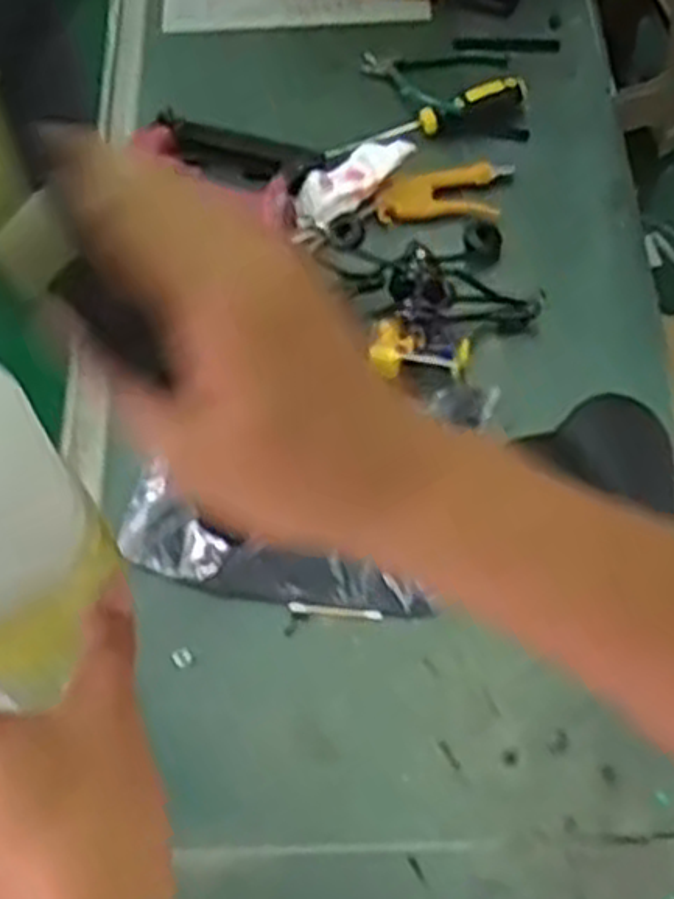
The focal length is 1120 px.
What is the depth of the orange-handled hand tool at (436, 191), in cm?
110.4
